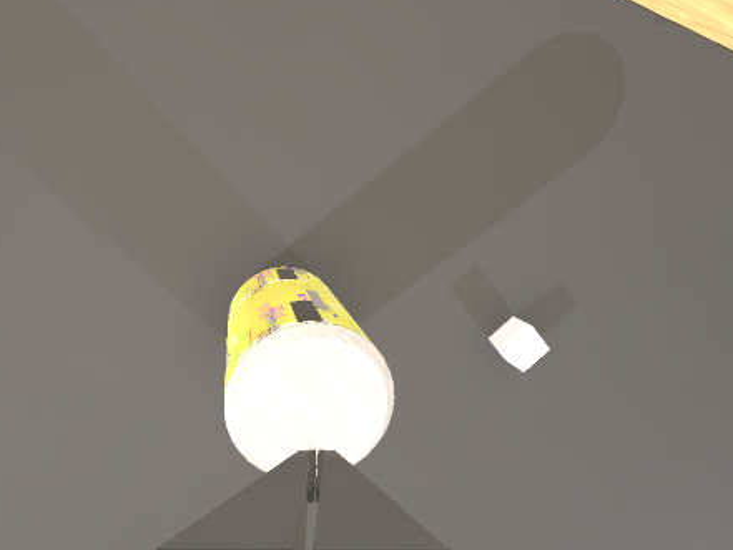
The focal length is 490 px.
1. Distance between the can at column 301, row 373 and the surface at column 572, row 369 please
25.1 centimetres
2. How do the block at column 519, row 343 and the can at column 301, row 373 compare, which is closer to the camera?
the can
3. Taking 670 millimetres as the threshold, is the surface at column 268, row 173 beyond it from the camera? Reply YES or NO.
NO
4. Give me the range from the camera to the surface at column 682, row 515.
41.7 centimetres
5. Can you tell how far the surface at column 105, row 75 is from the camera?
24.8 centimetres
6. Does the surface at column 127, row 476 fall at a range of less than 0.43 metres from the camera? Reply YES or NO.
YES
